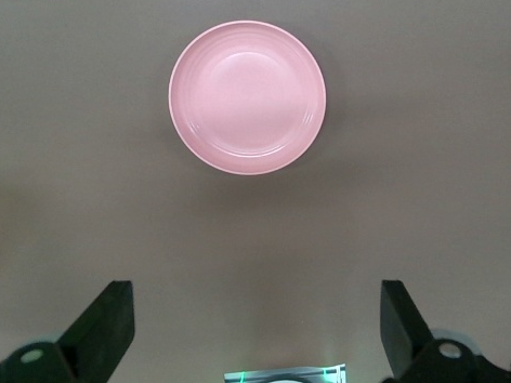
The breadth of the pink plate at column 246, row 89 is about 0.196 m.
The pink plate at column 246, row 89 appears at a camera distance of 0.546 m.
